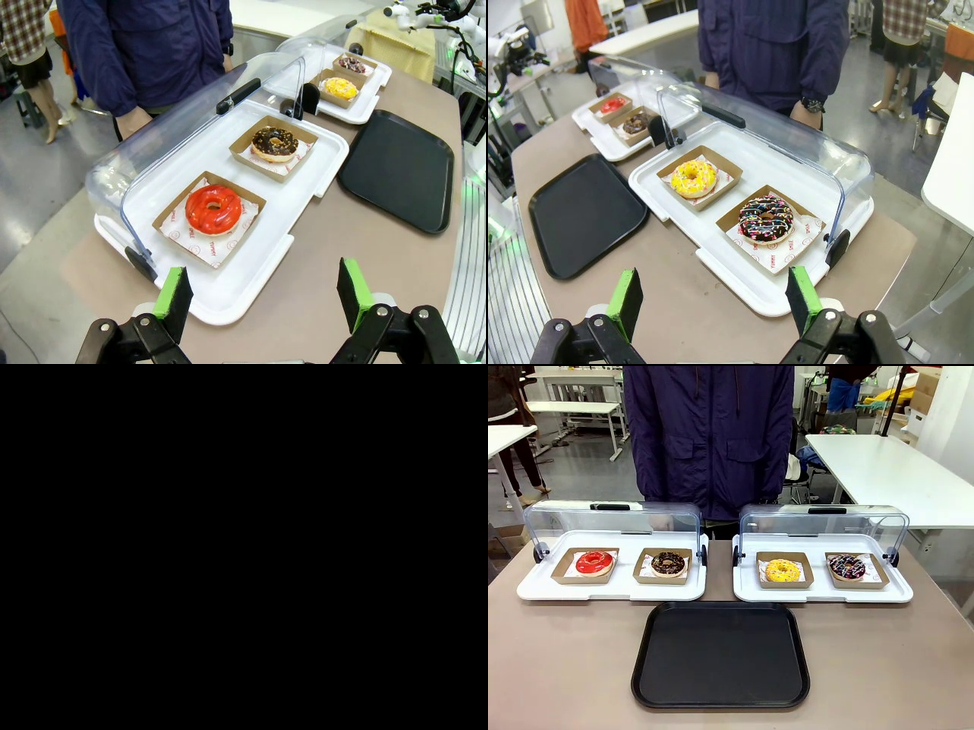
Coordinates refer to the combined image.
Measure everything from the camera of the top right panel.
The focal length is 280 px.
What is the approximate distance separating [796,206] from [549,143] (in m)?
0.85

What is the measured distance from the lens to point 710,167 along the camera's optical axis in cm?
57.0

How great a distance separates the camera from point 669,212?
0.53 m

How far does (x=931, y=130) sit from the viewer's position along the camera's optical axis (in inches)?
78.11

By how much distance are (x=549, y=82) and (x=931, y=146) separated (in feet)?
15.38

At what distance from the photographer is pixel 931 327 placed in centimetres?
92.0

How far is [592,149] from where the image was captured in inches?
29.24

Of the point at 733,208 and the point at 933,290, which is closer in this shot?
the point at 733,208

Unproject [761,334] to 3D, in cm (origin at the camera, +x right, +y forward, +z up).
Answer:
(4.5, 36.0, -21.5)

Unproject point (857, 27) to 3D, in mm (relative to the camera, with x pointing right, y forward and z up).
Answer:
(2115, 3712, 2685)

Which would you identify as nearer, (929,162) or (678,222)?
(678,222)

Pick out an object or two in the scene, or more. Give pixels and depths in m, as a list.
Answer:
- black tray (583, 213): 0.568 m

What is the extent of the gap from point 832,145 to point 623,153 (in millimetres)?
510

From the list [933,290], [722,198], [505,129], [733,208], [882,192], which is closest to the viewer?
[733,208]

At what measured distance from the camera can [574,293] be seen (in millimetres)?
427

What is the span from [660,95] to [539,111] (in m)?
3.35

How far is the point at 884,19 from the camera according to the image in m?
1.67

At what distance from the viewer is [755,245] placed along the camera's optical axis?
45.2 cm
